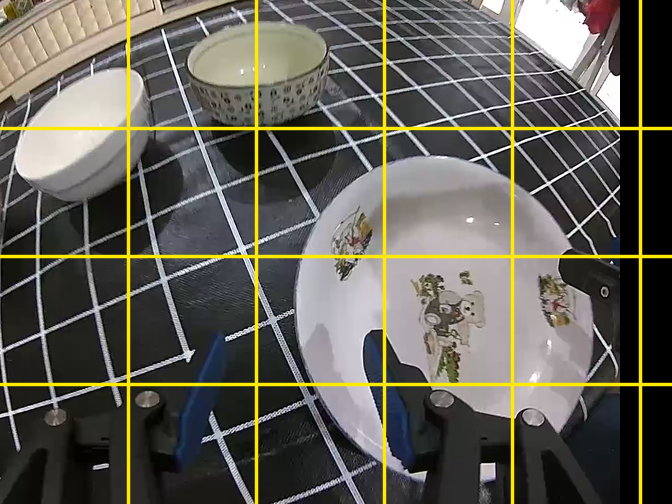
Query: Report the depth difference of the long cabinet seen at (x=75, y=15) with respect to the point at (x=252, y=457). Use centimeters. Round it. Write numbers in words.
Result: Sixty-nine centimetres
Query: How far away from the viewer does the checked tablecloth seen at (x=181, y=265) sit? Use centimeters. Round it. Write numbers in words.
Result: Eighteen centimetres
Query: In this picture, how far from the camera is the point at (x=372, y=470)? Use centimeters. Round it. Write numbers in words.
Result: Fourteen centimetres
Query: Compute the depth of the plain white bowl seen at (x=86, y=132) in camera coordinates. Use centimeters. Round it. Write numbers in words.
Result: Twenty-one centimetres
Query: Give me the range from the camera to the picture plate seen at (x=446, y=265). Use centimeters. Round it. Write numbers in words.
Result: Eighteen centimetres
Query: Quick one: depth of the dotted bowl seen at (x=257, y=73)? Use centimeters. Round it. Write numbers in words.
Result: Twenty-five centimetres
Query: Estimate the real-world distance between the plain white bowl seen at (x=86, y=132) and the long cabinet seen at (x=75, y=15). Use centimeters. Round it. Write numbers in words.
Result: One hundred thirty-six centimetres
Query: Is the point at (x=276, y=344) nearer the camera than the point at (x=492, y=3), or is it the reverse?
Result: The point at (x=276, y=344)
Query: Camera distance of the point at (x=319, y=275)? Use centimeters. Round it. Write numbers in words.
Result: Fifteen centimetres
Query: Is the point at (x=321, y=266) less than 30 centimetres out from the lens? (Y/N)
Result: Y
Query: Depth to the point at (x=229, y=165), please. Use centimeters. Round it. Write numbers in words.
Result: Twenty-two centimetres
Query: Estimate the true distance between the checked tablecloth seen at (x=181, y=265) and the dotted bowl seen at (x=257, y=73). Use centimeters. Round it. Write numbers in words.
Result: Seventeen centimetres
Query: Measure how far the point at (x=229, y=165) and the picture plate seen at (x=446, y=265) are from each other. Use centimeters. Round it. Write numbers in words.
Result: Sixteen centimetres
